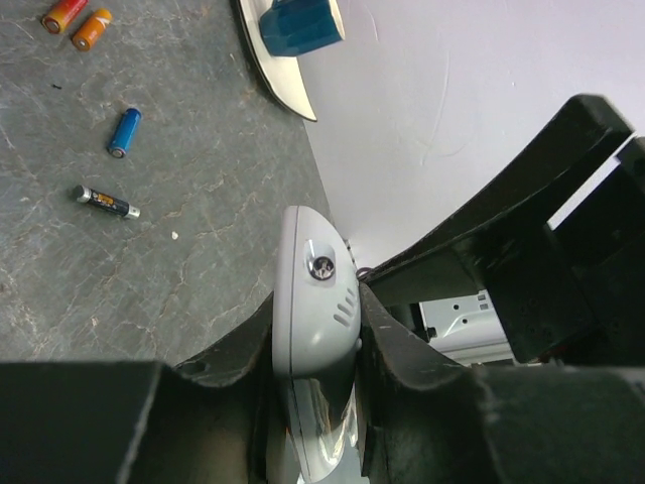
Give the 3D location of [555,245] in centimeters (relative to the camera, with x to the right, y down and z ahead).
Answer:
(8.1, 0.1, 14.0)

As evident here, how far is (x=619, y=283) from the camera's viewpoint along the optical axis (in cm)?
12.8

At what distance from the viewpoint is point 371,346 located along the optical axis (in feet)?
0.296

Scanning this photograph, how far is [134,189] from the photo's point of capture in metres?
0.275

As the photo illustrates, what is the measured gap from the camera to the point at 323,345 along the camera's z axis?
0.256 feet

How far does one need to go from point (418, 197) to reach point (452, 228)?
2.023 ft

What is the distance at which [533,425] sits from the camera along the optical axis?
3.1 cm

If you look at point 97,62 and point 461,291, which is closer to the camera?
point 461,291

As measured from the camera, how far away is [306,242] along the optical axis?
8.9 cm

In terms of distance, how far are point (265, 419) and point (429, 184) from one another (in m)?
0.707

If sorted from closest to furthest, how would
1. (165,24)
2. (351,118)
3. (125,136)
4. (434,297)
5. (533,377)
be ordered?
(533,377) → (434,297) → (125,136) → (165,24) → (351,118)

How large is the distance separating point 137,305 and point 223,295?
9.9 cm

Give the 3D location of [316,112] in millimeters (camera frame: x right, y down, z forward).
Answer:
(-22, -245, 743)

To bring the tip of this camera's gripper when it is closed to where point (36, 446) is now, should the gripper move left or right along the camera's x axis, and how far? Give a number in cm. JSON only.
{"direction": "left", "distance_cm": 2.0}

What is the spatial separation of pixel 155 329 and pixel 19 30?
0.624ft

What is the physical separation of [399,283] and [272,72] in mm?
523

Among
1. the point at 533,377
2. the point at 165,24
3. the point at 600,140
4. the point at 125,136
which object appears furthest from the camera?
the point at 165,24

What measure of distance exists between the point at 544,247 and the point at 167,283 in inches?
9.52

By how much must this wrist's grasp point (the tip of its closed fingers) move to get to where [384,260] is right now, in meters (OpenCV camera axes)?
(0.116, 0.017, 0.657)

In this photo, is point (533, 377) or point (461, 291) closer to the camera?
point (533, 377)

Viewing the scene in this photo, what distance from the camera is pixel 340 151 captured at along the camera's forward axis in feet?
2.478

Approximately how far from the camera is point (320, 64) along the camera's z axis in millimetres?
718

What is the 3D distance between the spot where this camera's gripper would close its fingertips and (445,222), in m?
0.057

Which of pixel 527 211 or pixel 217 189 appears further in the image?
pixel 217 189

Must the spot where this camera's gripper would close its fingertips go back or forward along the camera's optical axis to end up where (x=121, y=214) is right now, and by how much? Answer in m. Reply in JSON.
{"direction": "forward", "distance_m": 0.100}

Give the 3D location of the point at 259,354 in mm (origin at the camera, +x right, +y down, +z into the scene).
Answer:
(-15, 24, 83)

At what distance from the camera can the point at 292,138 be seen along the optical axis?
637 mm
